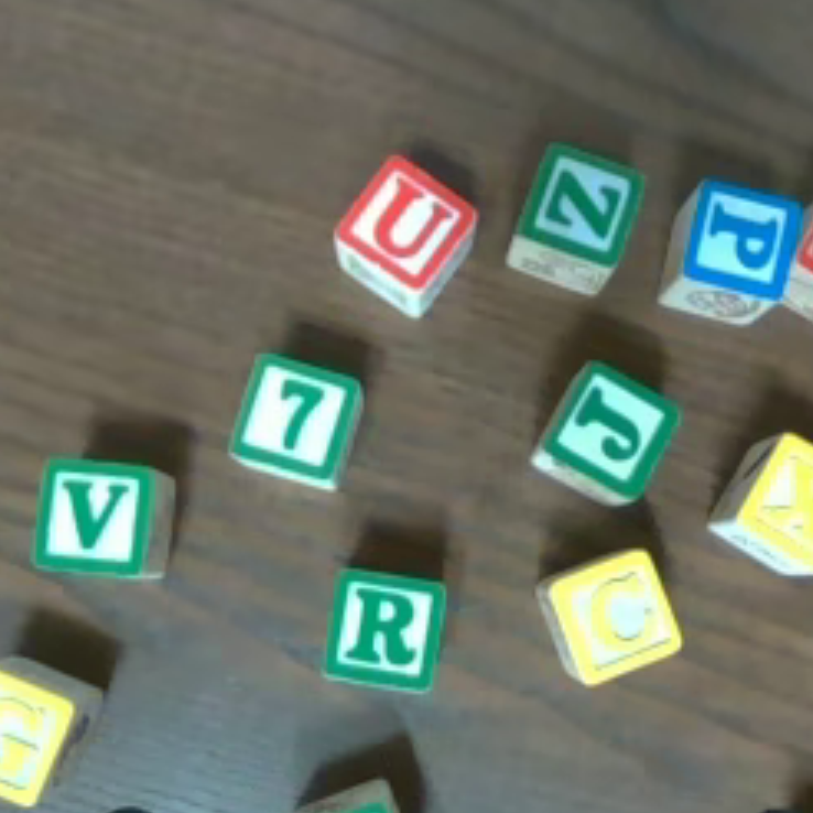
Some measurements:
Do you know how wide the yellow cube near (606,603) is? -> ~3.2 cm.
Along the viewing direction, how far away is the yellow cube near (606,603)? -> ~29.3 cm.
